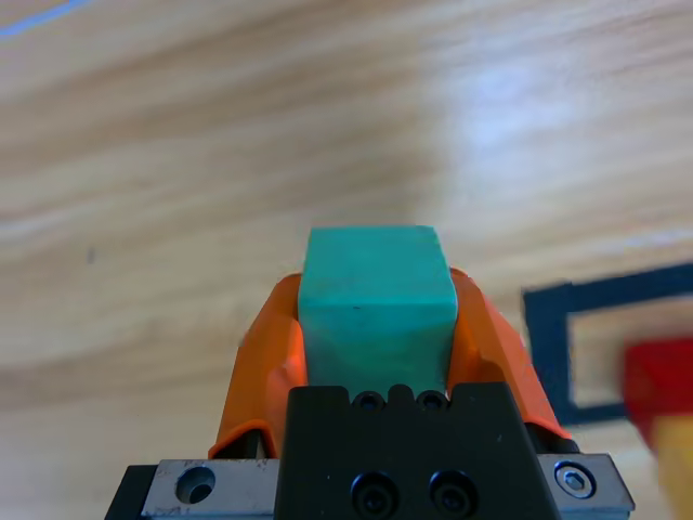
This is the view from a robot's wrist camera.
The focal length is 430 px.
What distance separates the small matte teal-green cube near [374, 298] from the camera? Round it. Answer in a sentence. -> I'd say 4 inches.
How much greater is the camera distance to the point at [194, 373] than to the point at [624, 82]? Round it. Answer in a sentence. -> My estimate is 3 inches.
Next: the point at [669, 46] or the point at [657, 281], which is closer to the camera? Tell me briefly. -> Should be the point at [669, 46].
Which is farther from the spot the photo was taken from, the point at [93, 237] or the point at [423, 63]? Answer in a sentence. -> The point at [93, 237] is the farther one.
Is the point at [435, 270] more than 9 inches from where the picture was taken? Reply YES or NO. -> NO
Please compute the straight-line distance between the point at [624, 82] and the small matte teal-green cube near [374, 298]. Round it. Answer in a sentence. -> They're about 4 inches apart.
Estimate, in the real 3D scene, the distance from the point at [423, 63] to the point at [657, 281]. Round it. Tell me briefly. -> Roughly 5 inches in a straight line.
